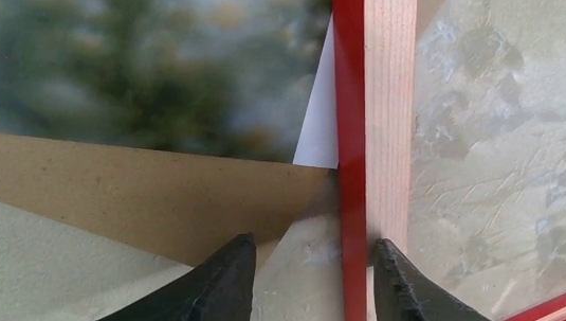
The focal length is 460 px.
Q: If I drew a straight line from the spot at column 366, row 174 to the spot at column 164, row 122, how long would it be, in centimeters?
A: Straight line: 6.3 cm.
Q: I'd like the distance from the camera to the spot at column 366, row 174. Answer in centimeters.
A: It's about 14.5 cm away.
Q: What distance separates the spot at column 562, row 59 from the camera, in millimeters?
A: 173 mm.
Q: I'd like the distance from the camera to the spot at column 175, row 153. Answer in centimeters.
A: Maybe 13.5 cm.
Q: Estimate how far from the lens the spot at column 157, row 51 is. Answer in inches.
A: About 4.8 in from the camera.
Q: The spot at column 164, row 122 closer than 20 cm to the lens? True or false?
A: true
